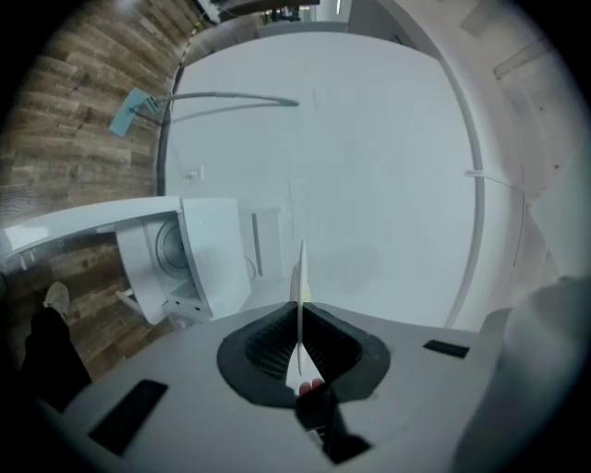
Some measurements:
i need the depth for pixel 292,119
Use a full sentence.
The range from the camera to pixel 292,119 is 535 mm.
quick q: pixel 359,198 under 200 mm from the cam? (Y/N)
N.
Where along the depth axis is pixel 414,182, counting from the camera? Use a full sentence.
The depth of pixel 414,182 is 537 mm.
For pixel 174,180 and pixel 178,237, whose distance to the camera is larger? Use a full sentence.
Between pixel 174,180 and pixel 178,237, the one lying at greater depth is pixel 174,180.
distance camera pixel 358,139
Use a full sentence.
The distance from the camera to pixel 358,139 is 529 mm.
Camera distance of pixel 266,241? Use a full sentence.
The distance from the camera to pixel 266,241 is 622 mm.
